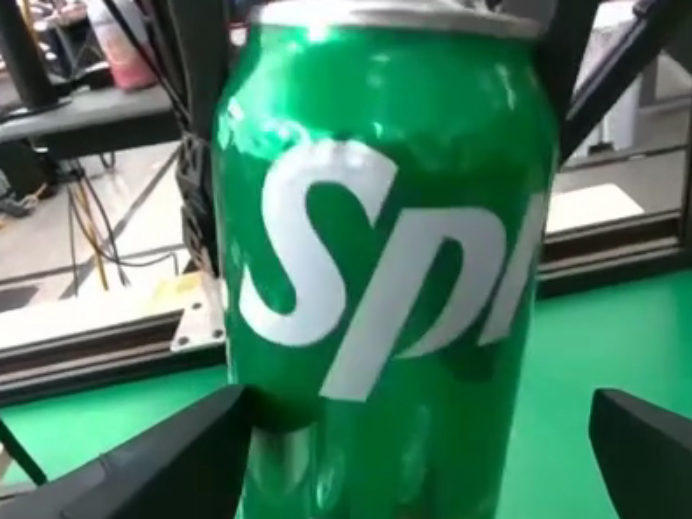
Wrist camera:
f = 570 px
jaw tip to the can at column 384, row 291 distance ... 3.3 cm
